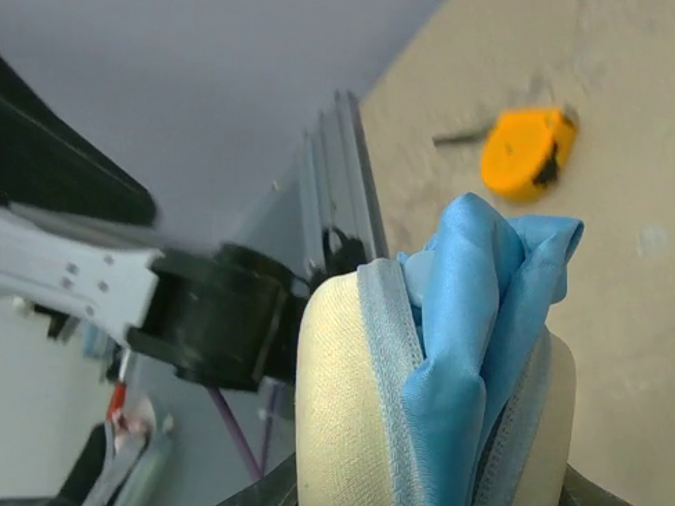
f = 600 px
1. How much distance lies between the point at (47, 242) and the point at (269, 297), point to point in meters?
0.160 metres
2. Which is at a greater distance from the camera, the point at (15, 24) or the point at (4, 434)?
the point at (4, 434)
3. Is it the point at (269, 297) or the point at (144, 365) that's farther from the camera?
the point at (144, 365)
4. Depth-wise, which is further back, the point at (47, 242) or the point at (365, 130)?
the point at (365, 130)
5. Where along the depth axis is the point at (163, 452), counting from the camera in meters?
0.698 metres
